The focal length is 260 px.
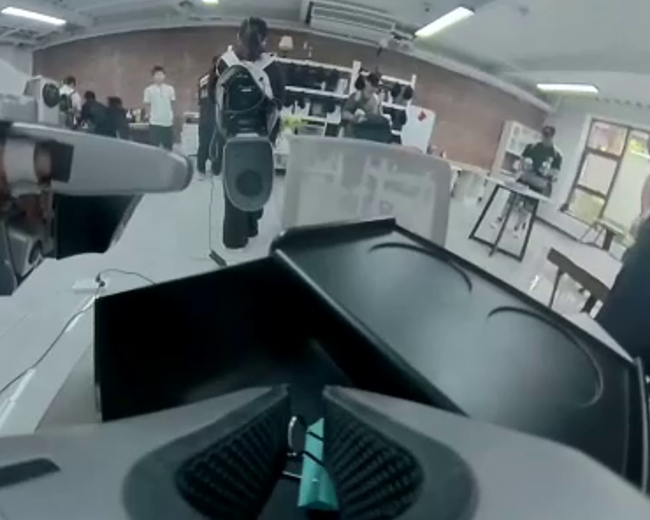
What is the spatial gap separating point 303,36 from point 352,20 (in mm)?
832

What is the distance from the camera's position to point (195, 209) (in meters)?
2.579

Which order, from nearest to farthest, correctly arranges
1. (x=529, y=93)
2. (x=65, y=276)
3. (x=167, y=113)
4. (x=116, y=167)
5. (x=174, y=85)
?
1. (x=116, y=167)
2. (x=65, y=276)
3. (x=167, y=113)
4. (x=174, y=85)
5. (x=529, y=93)

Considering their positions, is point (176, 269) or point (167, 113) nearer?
point (176, 269)

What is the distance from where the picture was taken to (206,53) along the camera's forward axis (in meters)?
3.578

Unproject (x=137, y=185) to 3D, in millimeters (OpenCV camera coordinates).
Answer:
(-107, -43, 127)

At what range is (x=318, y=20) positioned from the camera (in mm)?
3253

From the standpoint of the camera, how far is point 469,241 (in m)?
2.982

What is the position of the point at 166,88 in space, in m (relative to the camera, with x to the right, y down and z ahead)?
(-2.211, -2.437, 2.952)

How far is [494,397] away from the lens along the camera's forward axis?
10.0 cm

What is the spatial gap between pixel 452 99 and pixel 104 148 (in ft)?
18.751

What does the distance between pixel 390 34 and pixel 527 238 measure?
11.953 feet

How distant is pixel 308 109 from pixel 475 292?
14.918ft

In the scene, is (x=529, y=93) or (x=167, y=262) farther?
(x=529, y=93)

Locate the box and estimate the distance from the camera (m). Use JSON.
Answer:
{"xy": [461, 324], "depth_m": 0.144}

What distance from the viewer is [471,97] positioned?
4301mm

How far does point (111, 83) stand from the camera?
3483 mm

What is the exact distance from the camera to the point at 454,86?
13.739 feet
